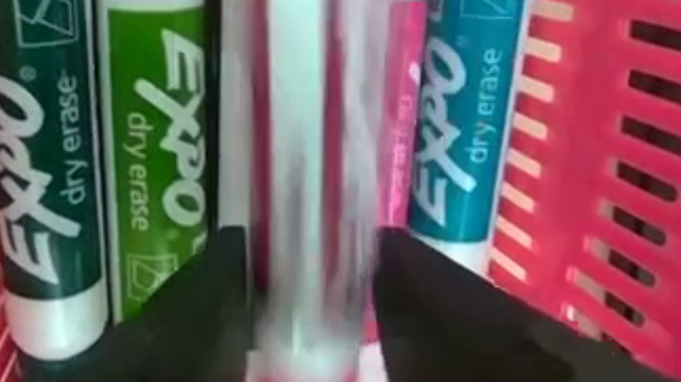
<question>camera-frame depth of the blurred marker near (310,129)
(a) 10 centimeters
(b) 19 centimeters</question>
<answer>(a)</answer>
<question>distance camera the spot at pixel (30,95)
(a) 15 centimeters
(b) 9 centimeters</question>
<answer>(b)</answer>
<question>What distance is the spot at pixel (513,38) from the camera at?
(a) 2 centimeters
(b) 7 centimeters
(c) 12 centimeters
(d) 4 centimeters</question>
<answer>(c)</answer>
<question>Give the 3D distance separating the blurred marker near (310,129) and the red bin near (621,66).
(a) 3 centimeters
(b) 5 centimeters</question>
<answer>(b)</answer>
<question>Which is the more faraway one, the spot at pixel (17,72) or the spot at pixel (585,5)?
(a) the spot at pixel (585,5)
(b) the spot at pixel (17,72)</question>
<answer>(a)</answer>
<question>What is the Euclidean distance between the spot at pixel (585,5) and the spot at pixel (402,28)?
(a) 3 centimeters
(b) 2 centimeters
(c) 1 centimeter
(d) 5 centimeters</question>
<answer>(a)</answer>
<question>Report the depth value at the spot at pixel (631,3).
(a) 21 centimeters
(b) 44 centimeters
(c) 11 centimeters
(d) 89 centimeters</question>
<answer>(c)</answer>
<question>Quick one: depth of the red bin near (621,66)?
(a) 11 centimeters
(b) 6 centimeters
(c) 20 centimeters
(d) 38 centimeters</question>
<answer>(a)</answer>
